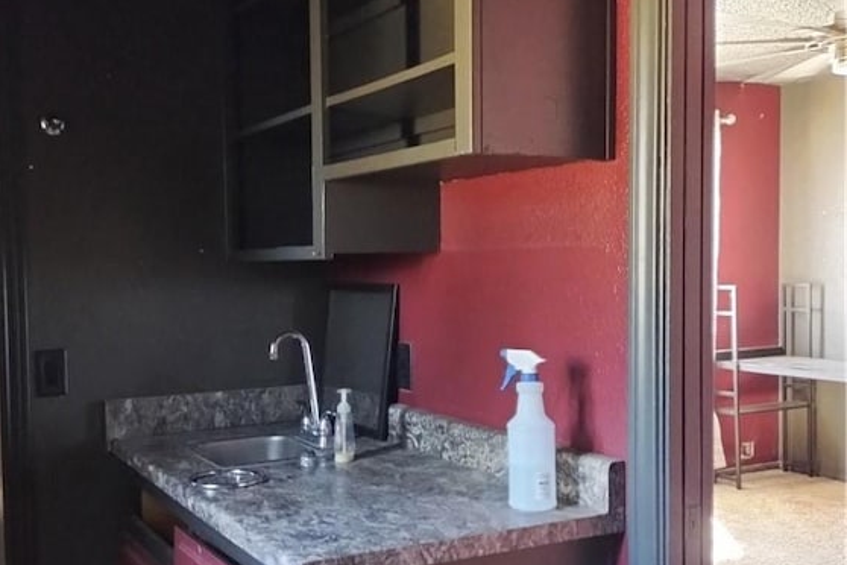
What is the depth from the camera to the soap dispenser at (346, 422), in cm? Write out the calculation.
Edge pixels: (344, 388), (344, 465)
Actual span across the line of sight ≈ 17.6 cm
Apparent span = 465 - 388 = 77 px
Focal length ≈ 900 px
Depth = focal length · actual span / apparent span = 900 · 17.6 / 77 = 205.7 cm
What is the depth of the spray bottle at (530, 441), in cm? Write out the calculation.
Edge pixels: (525, 349), (534, 513)
Actual span across the line of sight ≈ 29.5 cm
Apparent span = √((534 - 525)² + (513 - 349)²) = 164 px
Depth = focal length · actual span / apparent span = 900 · 29.5 / 164 = 161.9 cm
